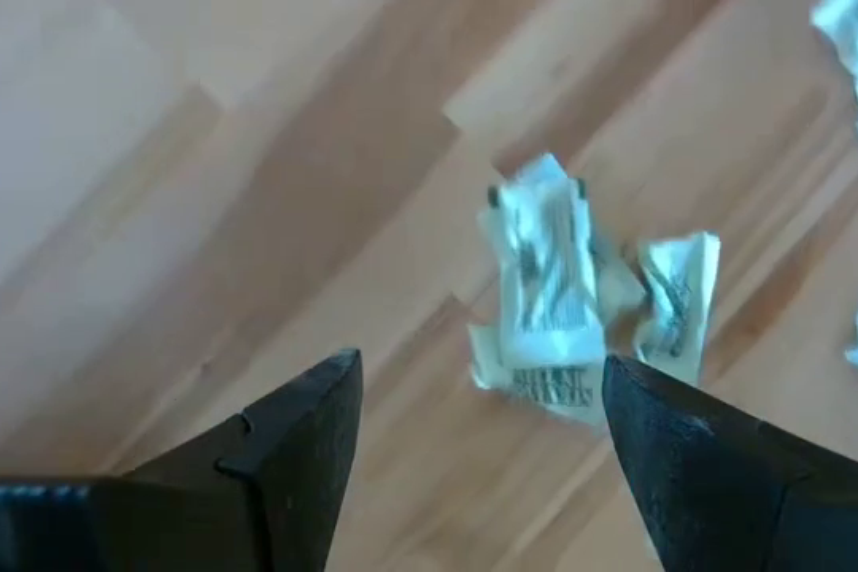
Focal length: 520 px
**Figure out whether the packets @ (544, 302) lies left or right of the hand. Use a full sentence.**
The packets @ (544, 302) lies to the gripper's right.

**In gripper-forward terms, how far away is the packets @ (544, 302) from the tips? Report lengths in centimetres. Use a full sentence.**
The forward offset of the packets @ (544, 302) from the gripper's fingertips along the tool axis is 6.6 cm.

